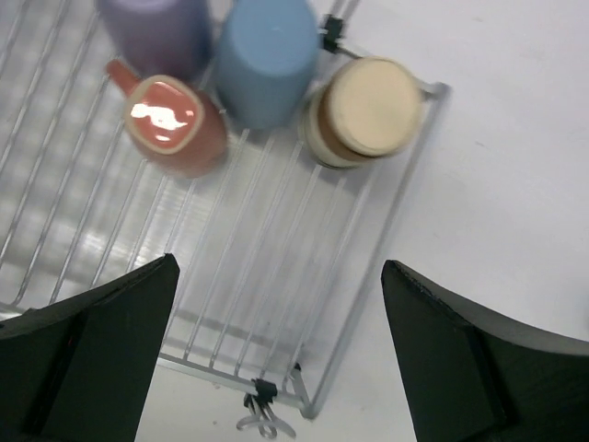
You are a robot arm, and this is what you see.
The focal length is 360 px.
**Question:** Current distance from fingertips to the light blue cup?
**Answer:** 0.13 m

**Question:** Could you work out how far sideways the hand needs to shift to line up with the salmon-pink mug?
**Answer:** 0.07 m left

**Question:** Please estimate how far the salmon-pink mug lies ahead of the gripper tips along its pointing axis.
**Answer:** 0.10 m

